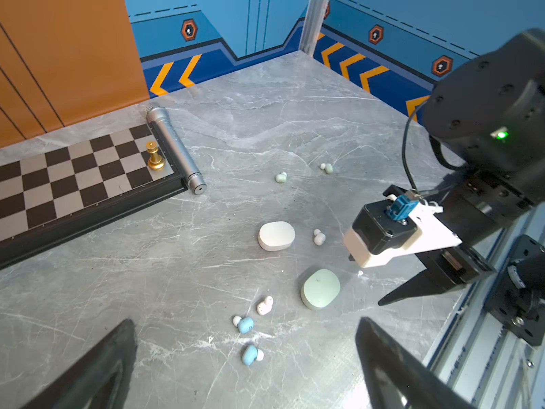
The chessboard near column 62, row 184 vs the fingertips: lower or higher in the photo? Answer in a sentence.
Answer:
In the photo, the chessboard near column 62, row 184 appears higher than the fingertips.
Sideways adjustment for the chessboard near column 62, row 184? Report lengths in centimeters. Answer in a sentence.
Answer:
In the left-right direction, the chessboard near column 62, row 184 is displaced from the claw by 29.2 centimeters left.
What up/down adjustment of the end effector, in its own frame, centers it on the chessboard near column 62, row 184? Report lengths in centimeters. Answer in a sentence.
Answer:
In the gripper's own frame, the vertical correction needed to align with the chessboard near column 62, row 184 is 5.6 centimeters down.
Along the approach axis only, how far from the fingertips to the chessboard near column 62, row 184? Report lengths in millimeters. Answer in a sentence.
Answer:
For the fingertips to be even with the chessboard near column 62, row 184, the arm must advance 282 millimeters.
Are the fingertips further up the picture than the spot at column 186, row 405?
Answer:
Yes.
